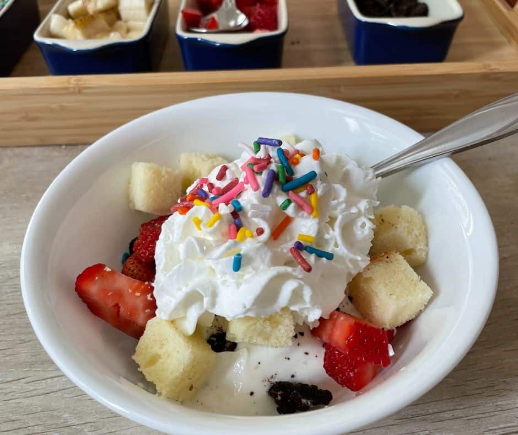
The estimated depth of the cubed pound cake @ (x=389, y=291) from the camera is 23.0 cm.
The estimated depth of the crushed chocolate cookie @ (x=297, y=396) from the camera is 21.7 cm.
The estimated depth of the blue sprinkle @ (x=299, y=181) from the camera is 22.9 cm.
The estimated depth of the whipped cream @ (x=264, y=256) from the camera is 22.3 cm.
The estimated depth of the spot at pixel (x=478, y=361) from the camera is 23.9 cm.
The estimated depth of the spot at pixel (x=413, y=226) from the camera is 24.5 cm.
